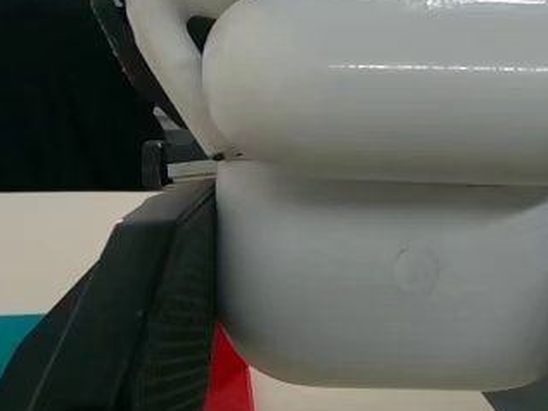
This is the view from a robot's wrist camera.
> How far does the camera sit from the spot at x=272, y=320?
0.086 m
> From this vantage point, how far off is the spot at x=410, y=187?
0.082 m
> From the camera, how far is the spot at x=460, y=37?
0.072 m
